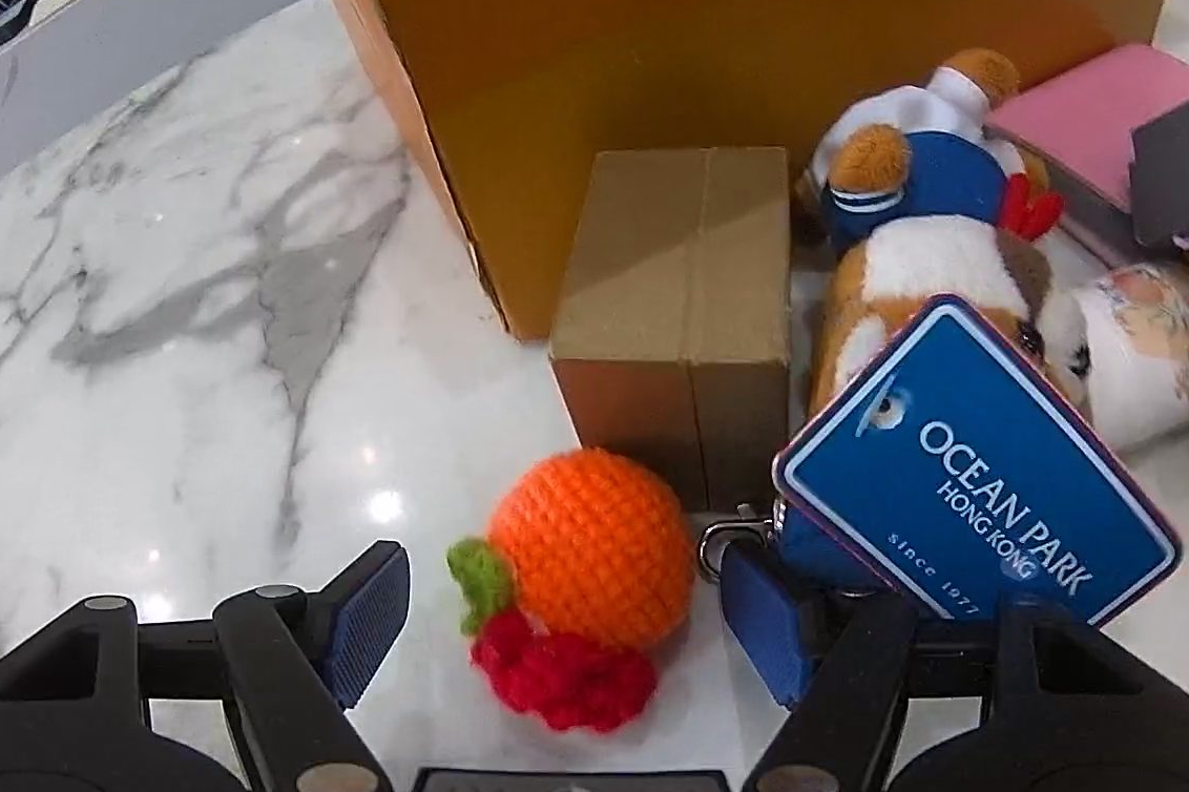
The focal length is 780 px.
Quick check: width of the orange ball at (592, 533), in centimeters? Looks like 4 cm.
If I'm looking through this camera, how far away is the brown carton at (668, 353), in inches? About 5 in from the camera.
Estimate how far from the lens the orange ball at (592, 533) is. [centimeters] 14 cm or so.
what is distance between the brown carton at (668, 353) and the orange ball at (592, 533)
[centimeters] Straight line: 3 cm.
